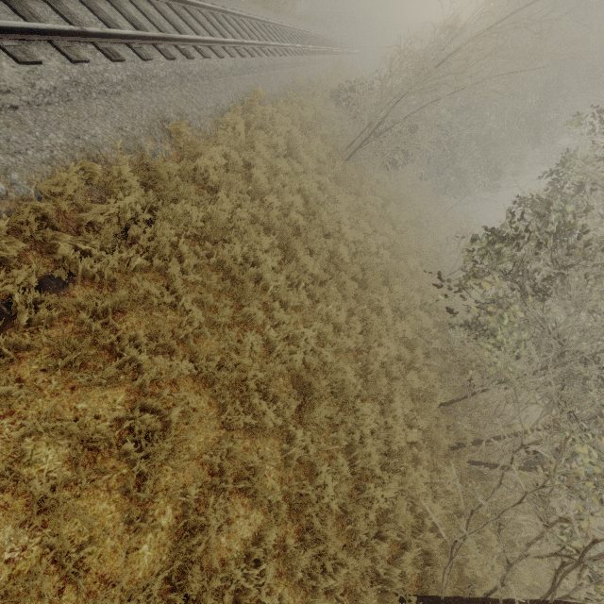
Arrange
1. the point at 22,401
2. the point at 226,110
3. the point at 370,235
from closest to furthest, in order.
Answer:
the point at 22,401 < the point at 226,110 < the point at 370,235

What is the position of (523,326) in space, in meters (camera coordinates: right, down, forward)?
(5.40, 0.59, 7.37)

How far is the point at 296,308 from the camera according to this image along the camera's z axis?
278 inches

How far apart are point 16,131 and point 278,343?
16.6 feet

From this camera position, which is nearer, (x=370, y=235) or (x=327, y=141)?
(x=370, y=235)

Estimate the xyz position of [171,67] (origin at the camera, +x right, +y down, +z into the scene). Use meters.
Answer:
(-3.25, -5.83, 7.50)

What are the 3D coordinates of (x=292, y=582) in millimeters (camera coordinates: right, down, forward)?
(-129, 3653, 3930)

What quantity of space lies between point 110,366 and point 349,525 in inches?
166

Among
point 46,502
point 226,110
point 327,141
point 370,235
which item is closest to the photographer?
point 46,502

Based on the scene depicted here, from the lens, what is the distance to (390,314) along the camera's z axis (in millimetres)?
8820

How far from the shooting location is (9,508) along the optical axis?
2828mm

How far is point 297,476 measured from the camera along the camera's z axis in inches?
190

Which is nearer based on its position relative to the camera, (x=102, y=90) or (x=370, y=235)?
(x=102, y=90)

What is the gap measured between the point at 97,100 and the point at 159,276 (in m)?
3.47

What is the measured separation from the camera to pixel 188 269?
17.2 ft

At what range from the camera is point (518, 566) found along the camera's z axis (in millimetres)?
7031

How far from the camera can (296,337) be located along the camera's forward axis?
6121mm

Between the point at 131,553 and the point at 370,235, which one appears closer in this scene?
the point at 131,553

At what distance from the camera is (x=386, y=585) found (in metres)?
4.78

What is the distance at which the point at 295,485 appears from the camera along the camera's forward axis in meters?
4.81

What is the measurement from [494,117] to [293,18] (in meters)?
18.3

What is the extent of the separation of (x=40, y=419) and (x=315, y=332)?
4.33 metres

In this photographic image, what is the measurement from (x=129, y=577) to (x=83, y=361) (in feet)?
7.72
